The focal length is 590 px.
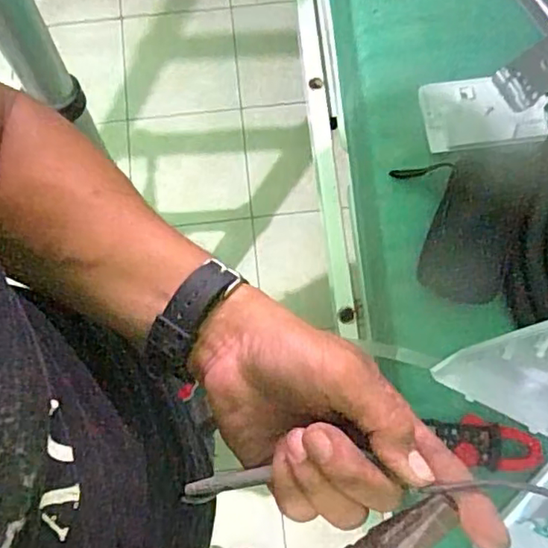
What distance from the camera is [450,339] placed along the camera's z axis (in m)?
0.757

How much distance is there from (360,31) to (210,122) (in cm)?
76.7

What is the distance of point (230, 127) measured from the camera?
150.6cm

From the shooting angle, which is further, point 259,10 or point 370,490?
point 259,10

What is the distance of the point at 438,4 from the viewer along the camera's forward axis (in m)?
0.793

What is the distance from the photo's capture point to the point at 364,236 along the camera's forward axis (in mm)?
810

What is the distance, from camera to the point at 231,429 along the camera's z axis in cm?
31.3

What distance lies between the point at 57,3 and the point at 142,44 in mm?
272

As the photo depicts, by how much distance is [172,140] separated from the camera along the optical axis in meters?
1.527

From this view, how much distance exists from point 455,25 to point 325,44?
29.8 centimetres

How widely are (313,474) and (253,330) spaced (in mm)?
78

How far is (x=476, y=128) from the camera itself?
78.4 centimetres

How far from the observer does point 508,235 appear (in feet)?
2.492

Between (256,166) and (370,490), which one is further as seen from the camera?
(256,166)

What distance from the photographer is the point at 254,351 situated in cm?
30.4

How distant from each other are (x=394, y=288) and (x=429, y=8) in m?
0.384

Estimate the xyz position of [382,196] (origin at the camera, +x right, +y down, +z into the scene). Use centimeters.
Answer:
(14.8, -10.5, 79.5)

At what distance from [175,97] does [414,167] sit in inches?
36.67

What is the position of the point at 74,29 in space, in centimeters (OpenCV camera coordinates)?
(-54.8, -67.1, 161.8)

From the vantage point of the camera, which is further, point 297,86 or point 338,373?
point 297,86

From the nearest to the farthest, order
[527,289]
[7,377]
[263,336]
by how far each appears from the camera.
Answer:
[7,377] < [263,336] < [527,289]

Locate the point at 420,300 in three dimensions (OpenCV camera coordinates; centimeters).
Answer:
(19.5, 3.6, 78.3)

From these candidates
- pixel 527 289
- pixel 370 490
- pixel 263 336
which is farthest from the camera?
pixel 527 289
